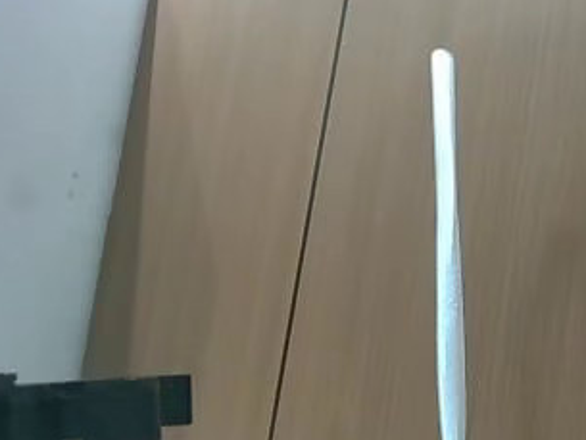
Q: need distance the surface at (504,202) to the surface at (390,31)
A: Straight line: 21.7 cm.
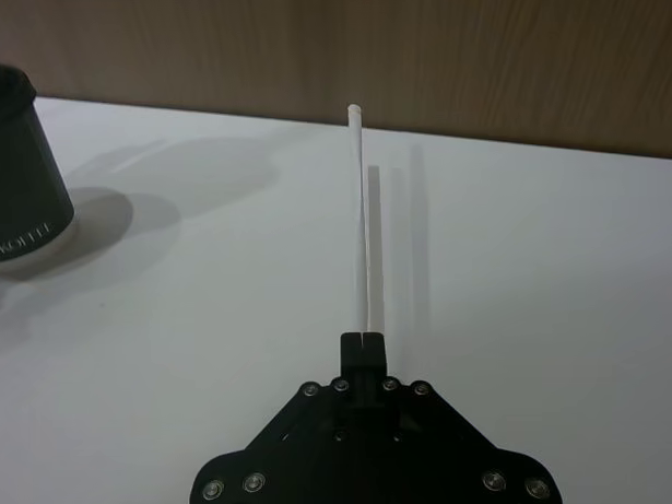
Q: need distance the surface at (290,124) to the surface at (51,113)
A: Straight line: 24.4 cm.
